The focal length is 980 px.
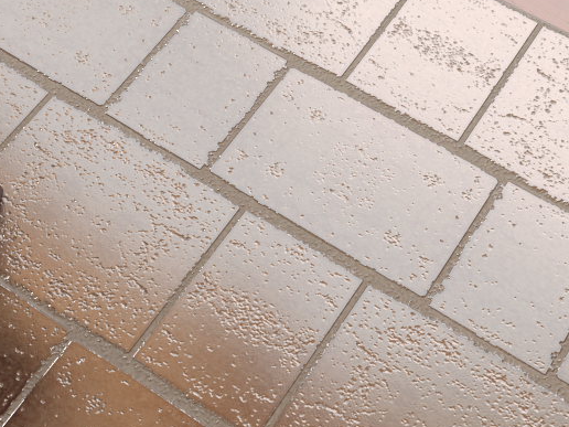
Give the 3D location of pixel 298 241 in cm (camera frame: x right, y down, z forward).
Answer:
(3, 6, 206)

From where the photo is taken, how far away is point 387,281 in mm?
2031

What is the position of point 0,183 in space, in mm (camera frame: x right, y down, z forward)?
(-609, -65, 2057)

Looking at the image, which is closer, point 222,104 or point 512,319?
point 512,319

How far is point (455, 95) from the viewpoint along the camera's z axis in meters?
2.28

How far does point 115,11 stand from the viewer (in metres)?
2.31

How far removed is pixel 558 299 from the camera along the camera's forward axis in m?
2.05

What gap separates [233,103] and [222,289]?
462mm

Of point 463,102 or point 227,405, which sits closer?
point 227,405

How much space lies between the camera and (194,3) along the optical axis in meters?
2.34

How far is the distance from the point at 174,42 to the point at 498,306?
0.94 m

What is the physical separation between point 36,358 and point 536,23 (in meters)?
1.40

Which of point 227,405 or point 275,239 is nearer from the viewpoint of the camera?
point 227,405

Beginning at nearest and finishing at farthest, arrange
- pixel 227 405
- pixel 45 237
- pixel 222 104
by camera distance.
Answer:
pixel 227 405
pixel 45 237
pixel 222 104

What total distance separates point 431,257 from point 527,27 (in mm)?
675

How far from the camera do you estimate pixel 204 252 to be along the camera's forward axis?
6.64ft

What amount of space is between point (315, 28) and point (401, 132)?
0.34 metres

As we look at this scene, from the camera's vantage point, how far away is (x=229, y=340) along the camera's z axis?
1.93 metres

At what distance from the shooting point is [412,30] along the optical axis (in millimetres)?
2361

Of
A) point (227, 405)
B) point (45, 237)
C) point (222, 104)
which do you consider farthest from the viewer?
point (222, 104)

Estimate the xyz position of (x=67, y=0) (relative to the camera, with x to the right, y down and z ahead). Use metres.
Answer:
(-0.52, -0.51, 2.32)

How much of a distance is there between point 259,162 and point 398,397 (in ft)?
1.93

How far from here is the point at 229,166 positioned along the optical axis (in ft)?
7.00
